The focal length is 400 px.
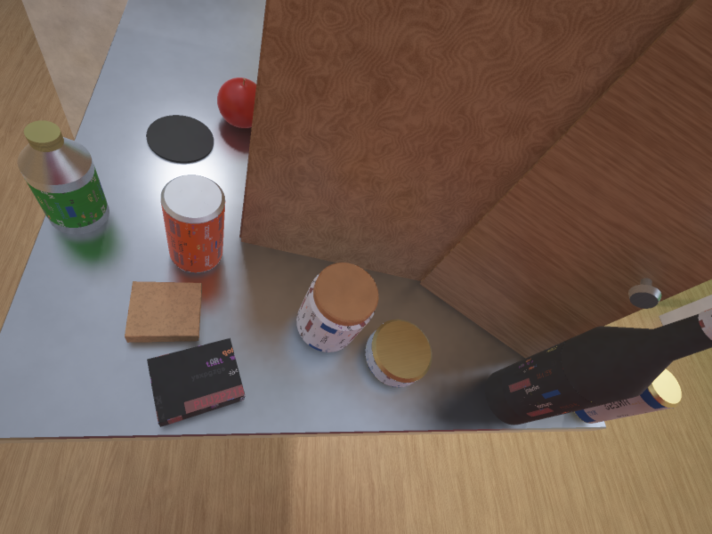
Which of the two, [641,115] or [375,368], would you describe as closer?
[641,115]

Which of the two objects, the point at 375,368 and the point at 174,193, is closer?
the point at 174,193

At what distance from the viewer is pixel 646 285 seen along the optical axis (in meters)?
0.41

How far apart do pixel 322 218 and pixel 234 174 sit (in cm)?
19.8

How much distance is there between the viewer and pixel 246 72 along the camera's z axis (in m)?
0.73

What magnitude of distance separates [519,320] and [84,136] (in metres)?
0.67

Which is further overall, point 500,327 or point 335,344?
point 500,327

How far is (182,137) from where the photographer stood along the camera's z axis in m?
0.62

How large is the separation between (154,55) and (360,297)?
572 millimetres

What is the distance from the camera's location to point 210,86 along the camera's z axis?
69.2cm

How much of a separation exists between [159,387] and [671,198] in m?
0.53

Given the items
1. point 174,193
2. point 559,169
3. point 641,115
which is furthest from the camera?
point 174,193

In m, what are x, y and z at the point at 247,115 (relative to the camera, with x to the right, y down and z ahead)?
(-0.167, -0.234, 0.625)

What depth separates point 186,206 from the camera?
0.43m

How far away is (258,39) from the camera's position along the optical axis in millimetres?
790

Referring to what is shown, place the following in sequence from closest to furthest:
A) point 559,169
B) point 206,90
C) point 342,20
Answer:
point 342,20 < point 559,169 < point 206,90

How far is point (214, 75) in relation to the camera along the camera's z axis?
0.71 meters

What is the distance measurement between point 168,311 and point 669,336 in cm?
51.1

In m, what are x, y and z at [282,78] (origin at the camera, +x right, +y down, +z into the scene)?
(-0.063, -0.161, 0.346)

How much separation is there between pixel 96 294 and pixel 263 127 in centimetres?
28.6

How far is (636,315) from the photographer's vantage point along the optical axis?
2089 mm

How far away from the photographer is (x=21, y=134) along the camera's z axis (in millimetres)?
1537

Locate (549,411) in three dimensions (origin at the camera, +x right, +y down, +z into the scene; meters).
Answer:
(0.231, 0.173, 0.484)
